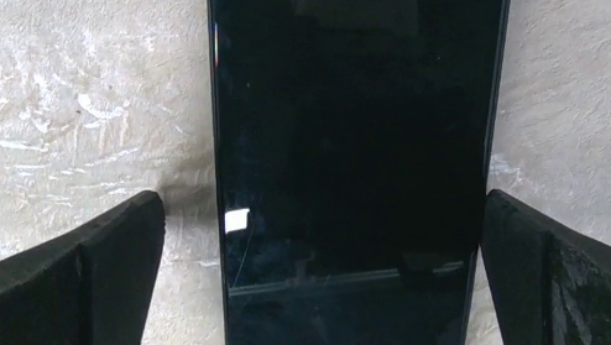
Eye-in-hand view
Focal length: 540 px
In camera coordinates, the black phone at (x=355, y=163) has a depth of 142 mm.
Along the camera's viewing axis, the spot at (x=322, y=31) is 131 mm out.
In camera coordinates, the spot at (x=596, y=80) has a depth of 139 mm.
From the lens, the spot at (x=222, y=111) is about 140 mm away.
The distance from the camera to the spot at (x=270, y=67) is 134 mm.
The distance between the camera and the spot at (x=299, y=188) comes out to 146 mm.
